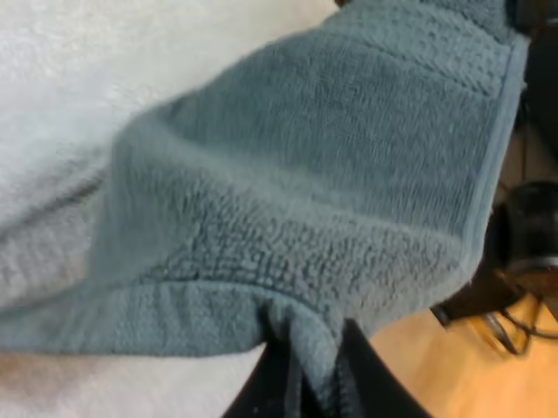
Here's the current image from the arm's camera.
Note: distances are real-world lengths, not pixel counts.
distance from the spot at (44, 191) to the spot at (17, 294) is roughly 6.7 centimeters
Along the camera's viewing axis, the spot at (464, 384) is 51.6 centimeters out.
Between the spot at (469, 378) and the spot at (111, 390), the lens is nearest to the spot at (111, 390).
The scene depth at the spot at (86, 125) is 36.9 centimeters.
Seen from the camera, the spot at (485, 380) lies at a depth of 53.6 centimeters.
